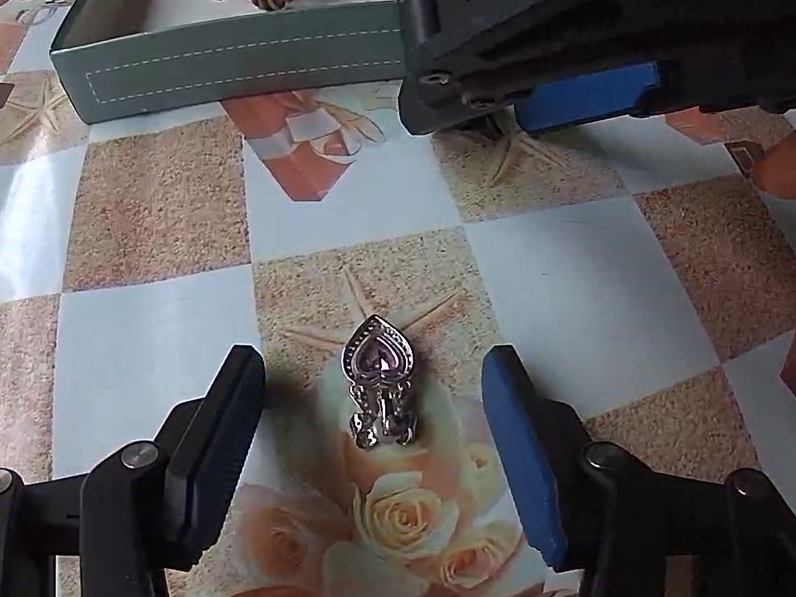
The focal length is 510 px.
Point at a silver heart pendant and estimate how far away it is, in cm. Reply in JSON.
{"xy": [380, 391], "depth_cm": 11.8}
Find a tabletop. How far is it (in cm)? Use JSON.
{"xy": [134, 320], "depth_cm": 13.5}
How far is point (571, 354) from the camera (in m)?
0.129
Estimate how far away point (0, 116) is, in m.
0.186
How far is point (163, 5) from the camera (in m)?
0.234
